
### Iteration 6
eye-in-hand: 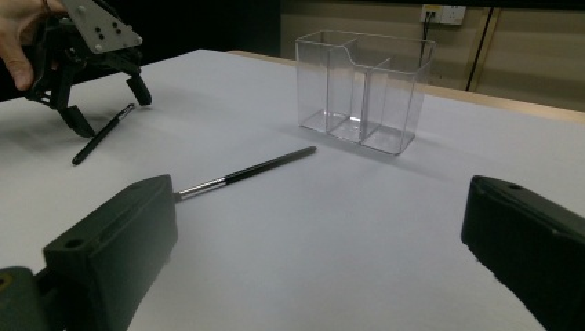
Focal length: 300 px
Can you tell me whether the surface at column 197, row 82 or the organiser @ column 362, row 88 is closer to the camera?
organiser @ column 362, row 88
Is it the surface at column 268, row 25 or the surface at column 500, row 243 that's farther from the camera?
surface at column 268, row 25
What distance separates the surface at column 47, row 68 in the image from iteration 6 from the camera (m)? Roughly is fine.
0.32
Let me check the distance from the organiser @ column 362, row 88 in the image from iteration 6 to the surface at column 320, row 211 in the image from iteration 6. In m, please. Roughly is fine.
0.13

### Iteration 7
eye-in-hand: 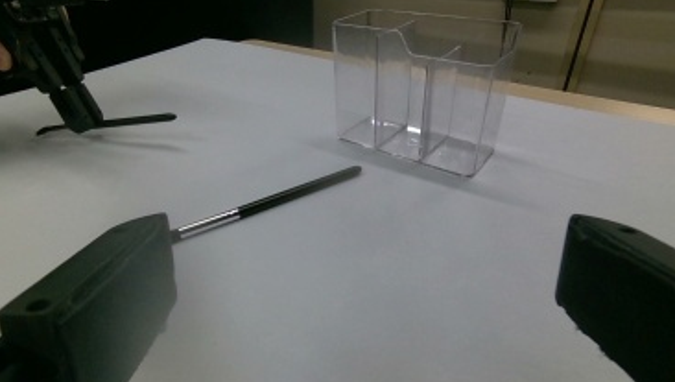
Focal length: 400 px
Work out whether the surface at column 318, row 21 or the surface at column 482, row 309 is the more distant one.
surface at column 318, row 21
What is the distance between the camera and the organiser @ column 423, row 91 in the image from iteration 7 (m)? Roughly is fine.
0.29
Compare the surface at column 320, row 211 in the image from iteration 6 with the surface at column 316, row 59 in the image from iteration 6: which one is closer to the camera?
surface at column 320, row 211 in the image from iteration 6

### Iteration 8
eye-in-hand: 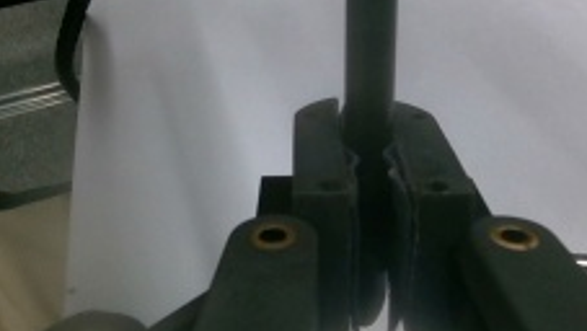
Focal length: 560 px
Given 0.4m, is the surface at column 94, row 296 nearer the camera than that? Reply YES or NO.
YES.
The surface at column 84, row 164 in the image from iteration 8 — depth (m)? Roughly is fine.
0.24
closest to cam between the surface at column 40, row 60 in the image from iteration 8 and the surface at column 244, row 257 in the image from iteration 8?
surface at column 244, row 257 in the image from iteration 8
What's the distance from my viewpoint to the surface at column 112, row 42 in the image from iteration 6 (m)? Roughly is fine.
0.34
